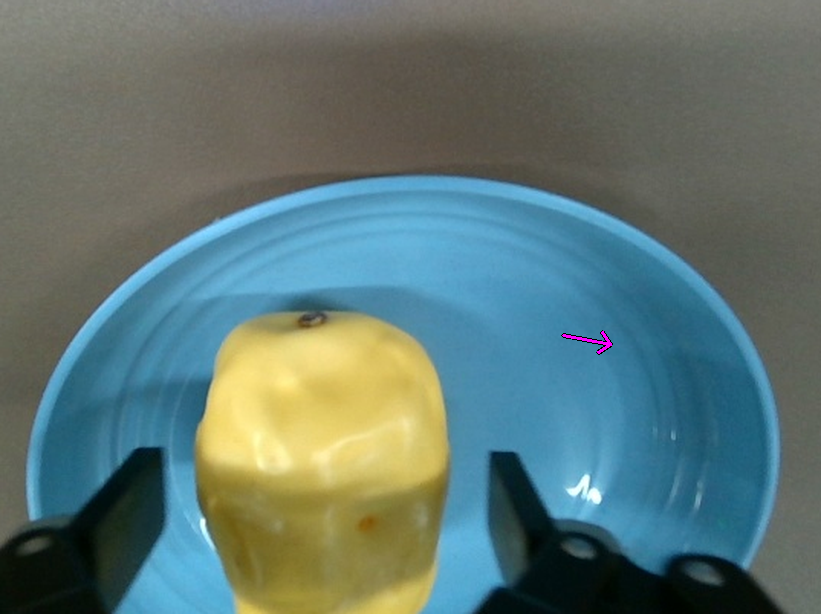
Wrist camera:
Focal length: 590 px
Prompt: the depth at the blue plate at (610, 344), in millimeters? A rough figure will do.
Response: The blue plate at (610, 344) sits about 161 mm away.

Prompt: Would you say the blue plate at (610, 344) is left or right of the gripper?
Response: Right.

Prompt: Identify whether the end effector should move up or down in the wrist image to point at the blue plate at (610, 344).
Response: Camera frame says up.

